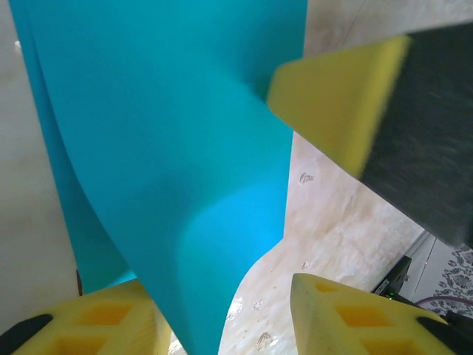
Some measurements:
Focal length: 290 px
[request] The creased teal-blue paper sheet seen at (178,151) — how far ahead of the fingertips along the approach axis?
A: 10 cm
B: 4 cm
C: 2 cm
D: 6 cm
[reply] C
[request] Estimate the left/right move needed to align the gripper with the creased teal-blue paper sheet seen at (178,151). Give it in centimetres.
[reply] 2 cm left.
